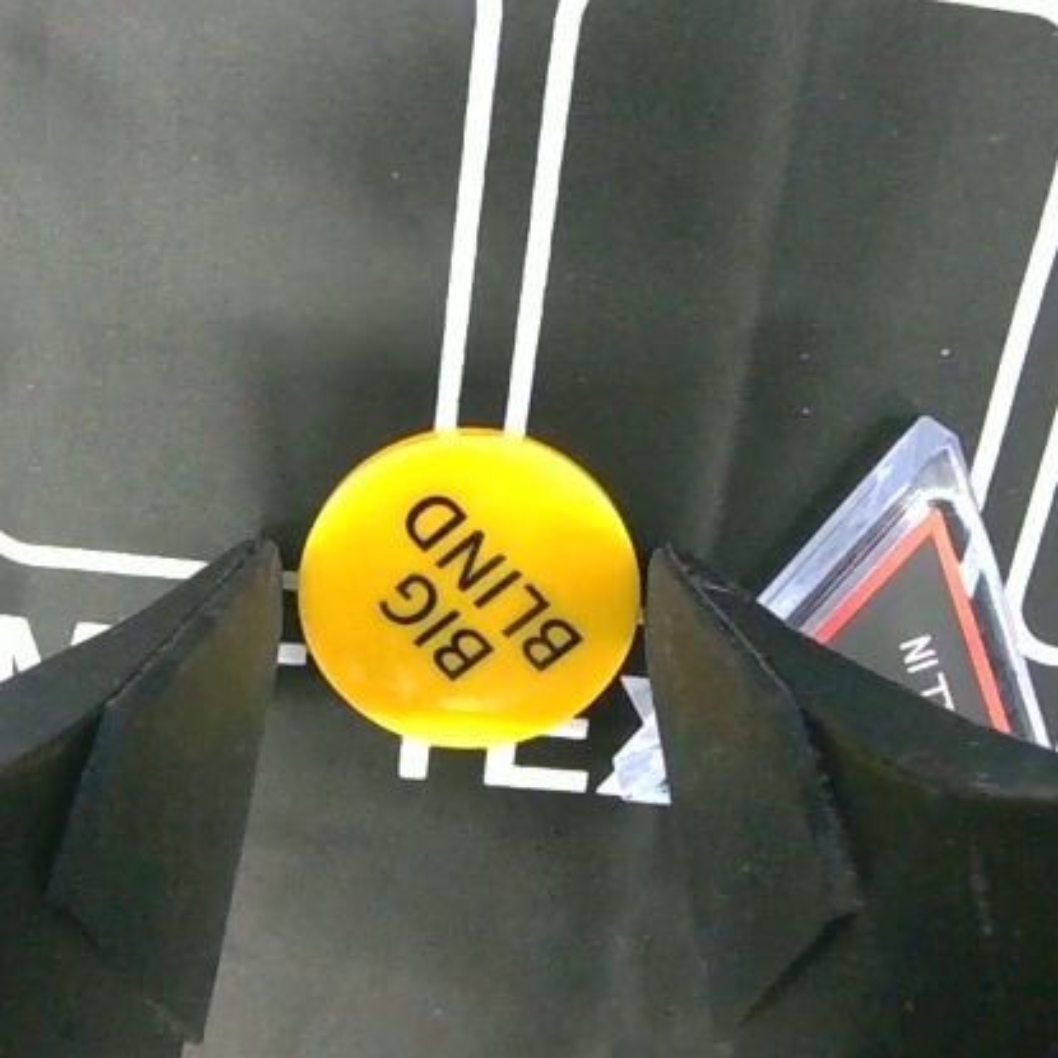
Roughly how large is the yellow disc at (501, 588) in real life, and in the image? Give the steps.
Physical size: about 4.7 cm
Opposite edges: (299, 588), (638, 588)
Size in pixels = 638 - 299 = 339 px
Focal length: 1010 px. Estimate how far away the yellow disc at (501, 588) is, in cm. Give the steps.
Distance = focal length * physical size / size in pixels = 1010 * 4.7 / 339 = 14.0 cm
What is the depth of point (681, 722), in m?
0.12
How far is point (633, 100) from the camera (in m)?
0.13
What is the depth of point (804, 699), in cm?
8.8
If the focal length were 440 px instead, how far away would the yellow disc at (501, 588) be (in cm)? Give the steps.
Distance = focal length * physical size / size in pixels = 440 * 4.7 / 339 = 6.1 cm
